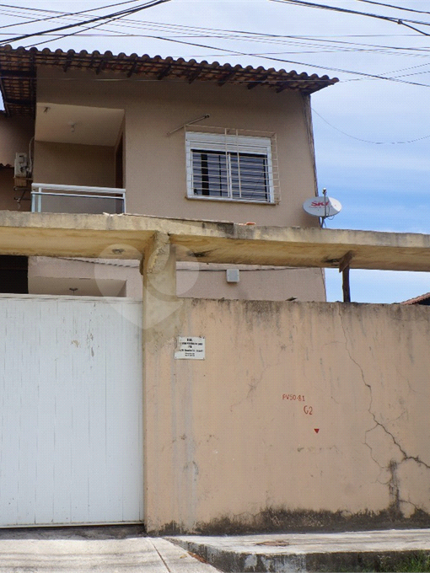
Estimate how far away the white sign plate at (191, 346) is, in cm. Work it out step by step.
Edges: (174, 352), (205, 352)
Actual span ~ 30.4 cm
Span in pixels = 205 - 174 = 31 px
Focal length ~ 600 px
Distance from the camera = focal length * actual span / span in pixels = 600 * 30.4 / 31 = 588.4 cm
